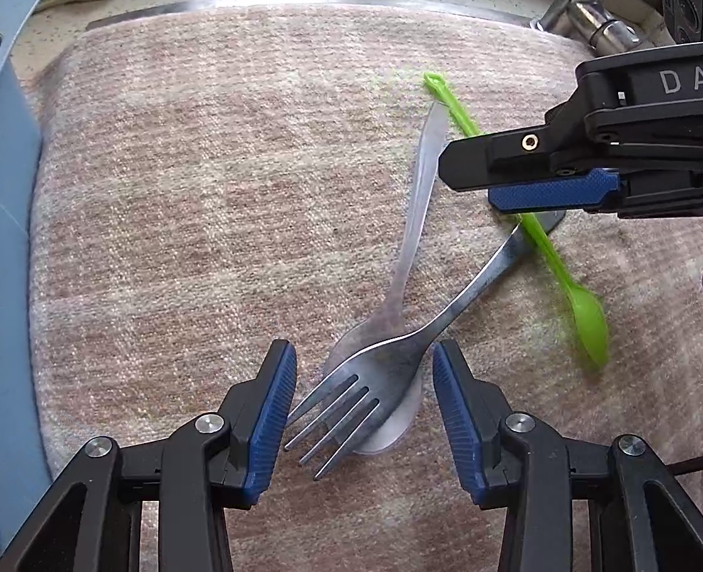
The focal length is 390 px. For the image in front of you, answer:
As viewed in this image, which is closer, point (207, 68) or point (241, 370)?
point (241, 370)

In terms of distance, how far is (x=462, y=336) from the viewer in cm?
14.9

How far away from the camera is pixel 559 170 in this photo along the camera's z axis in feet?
0.319

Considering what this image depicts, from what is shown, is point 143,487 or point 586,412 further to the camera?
point 586,412

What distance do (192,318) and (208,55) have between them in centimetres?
13.3

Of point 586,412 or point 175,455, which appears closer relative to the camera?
point 175,455

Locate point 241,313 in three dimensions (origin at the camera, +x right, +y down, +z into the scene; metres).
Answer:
(-0.039, 0.010, 0.135)

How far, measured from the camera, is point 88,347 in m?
0.119

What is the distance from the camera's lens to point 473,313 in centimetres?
15.3

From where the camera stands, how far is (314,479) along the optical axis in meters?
0.124

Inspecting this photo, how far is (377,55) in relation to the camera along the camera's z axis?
0.184m

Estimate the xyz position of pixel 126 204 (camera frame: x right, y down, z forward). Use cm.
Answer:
(-9.1, -3.1, 13.5)

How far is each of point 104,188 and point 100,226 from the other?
0.017 meters

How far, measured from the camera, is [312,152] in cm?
15.8

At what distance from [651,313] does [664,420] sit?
6.3 cm

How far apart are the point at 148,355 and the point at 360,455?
0.083 meters

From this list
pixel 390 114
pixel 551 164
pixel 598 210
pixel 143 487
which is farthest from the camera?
pixel 390 114

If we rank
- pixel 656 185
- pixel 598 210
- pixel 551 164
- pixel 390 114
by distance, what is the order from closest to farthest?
pixel 551 164
pixel 656 185
pixel 598 210
pixel 390 114

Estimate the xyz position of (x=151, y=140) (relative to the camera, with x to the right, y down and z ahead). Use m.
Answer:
(-0.088, -0.061, 0.144)

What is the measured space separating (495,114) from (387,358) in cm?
14.5

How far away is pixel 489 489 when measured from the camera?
65mm

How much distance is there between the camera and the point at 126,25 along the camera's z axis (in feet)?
0.511

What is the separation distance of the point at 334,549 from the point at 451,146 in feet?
0.497
